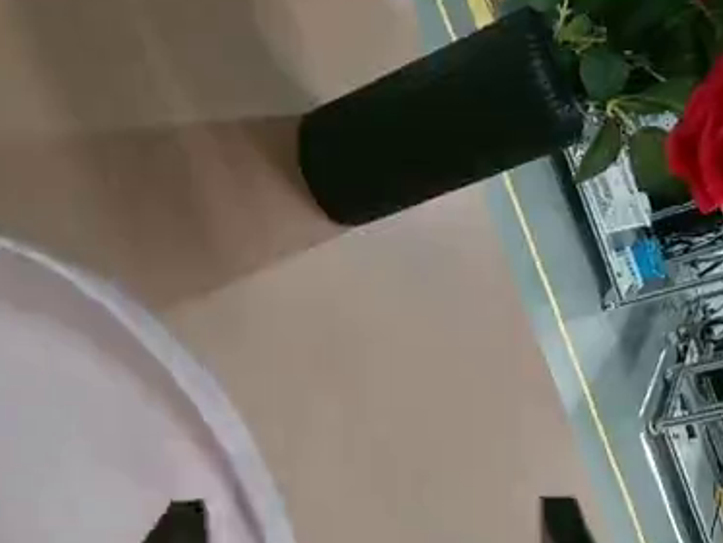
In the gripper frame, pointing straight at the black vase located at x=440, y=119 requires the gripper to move up.
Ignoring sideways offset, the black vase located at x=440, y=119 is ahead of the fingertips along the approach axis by 35.5 cm.
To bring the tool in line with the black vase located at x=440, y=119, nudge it right.
